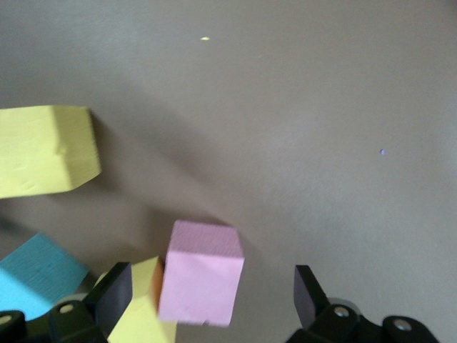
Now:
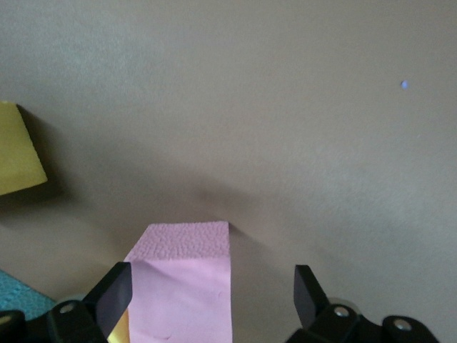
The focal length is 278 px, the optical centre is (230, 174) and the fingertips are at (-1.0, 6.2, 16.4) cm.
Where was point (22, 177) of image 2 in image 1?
[85, 168]
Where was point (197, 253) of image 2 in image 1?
[217, 252]
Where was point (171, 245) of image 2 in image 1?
[196, 242]
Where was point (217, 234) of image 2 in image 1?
[230, 239]
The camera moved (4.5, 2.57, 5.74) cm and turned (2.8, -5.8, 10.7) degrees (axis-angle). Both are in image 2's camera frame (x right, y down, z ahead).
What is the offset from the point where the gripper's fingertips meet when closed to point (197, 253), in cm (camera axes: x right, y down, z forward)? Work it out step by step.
In image 1: (217, 252)
Lens distortion: small
Corrected for the turn = (217, 252) rotated by (-2.8, 5.8, -10.7) degrees = (261, 266)
Parallax in x = 261 - 197 = 64 px
Pixels from centre = 261 - 230 = 31 px
Depth = (focal length * move right - pixels from centre * move ahead) / parallax = (278 * 4.5 - 31 * 5.74) / 64 = (1251 - 177.94) / 64 = 1073.06 / 64 = 16.8 cm
Right of the camera = (x - centre x) * depth / focal length = (197 - 230) * 16.8 / 278 = -2.0 cm
Down from the camera = (y - centre y) * depth / focal length = (253 - 174) * 16.8 / 278 = 4.8 cm
Offset = (right, down, depth) - fingertips = (-2.0, 4.8, 16.8) - (-1.0, 6.2, 16.4) = (-1.0, -1.4, 0.4) cm
Between the fingers? maybe
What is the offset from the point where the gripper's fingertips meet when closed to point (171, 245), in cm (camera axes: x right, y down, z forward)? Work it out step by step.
In image 1: (196, 242)
Lens distortion: small
Corrected for the turn = (196, 242) rotated by (-2.8, 5.8, -10.7) degrees = (238, 259)
Parallax in x = 238 - 171 = 67 px
Pixels from centre = 238 - 230 = 8 px
Depth = (focal length * move right - pixels from centre * move ahead) / parallax = (278 * 4.5 - 8 * 5.74) / 67 = (1251 - 45.92) / 67 = 1205.08 / 67 = 18.0 cm
Right of the camera = (x - centre x) * depth / focal length = (171 - 230) * 18.0 / 278 = -3.8 cm
Down from the camera = (y - centre y) * depth / focal length = (245 - 174) * 18.0 / 278 = 4.6 cm
Offset = (right, down, depth) - fingertips = (-3.8, 4.6, 18.0) - (-1.0, 6.2, 16.4) = (-2.8, -1.6, 1.6) cm
Between the fingers? no
